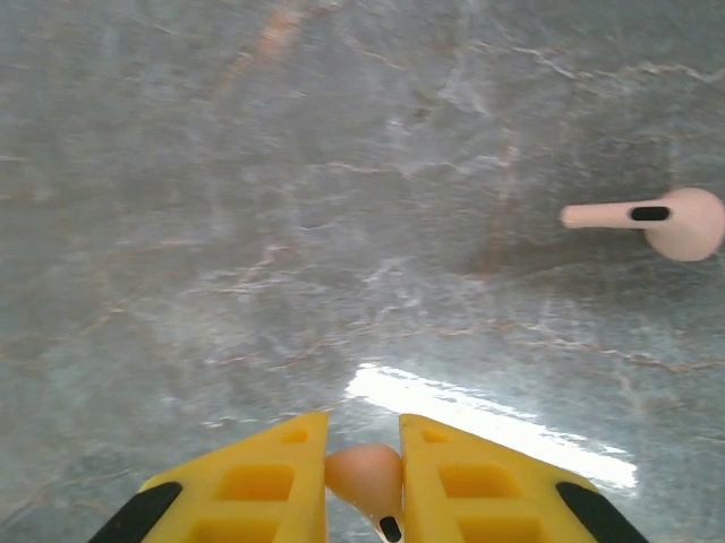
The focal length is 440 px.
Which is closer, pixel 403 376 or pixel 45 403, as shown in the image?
pixel 403 376

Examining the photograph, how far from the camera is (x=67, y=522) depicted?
276 millimetres

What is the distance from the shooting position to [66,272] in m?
0.223

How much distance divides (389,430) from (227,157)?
0.374ft

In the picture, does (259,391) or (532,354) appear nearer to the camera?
(532,354)

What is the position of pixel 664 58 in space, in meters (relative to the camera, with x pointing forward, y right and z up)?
(0.100, 0.068, 0.048)

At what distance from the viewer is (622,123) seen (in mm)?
106

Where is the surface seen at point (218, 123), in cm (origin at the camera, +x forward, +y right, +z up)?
(16.1, -5.4, 5.3)

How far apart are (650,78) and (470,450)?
0.094m

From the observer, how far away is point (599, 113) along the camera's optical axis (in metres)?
0.108

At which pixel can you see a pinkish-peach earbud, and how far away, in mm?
[365,477], 88 mm

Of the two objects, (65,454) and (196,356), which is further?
(65,454)

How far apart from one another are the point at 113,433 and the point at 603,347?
0.238 m

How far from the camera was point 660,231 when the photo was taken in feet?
0.324

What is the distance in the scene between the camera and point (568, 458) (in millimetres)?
128

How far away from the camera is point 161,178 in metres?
0.179

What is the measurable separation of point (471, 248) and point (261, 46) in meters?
0.096

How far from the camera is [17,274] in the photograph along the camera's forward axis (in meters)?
0.244
